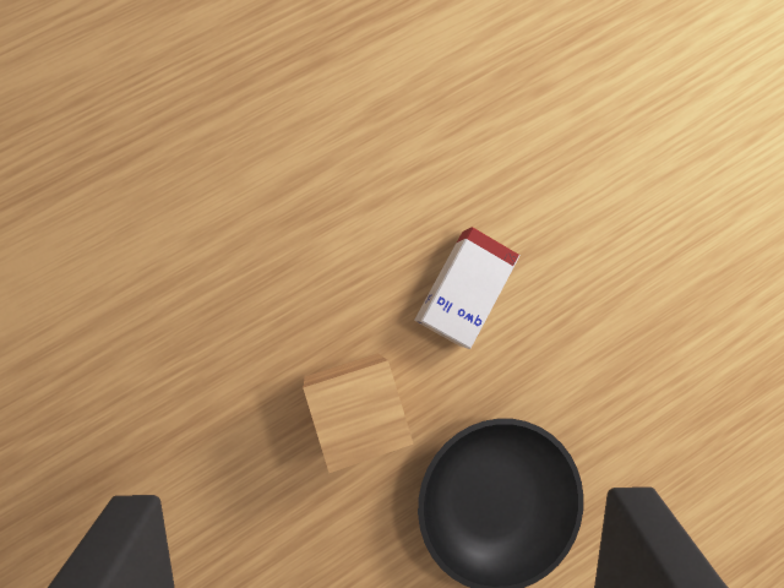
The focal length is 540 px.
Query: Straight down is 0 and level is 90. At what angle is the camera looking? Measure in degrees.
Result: roughly 8 degrees
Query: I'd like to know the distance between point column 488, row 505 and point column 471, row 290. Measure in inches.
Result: roughly 5 inches
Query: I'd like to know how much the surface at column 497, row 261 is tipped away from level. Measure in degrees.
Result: roughly 0 degrees
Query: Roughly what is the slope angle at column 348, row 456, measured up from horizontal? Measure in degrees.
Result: roughly 0 degrees
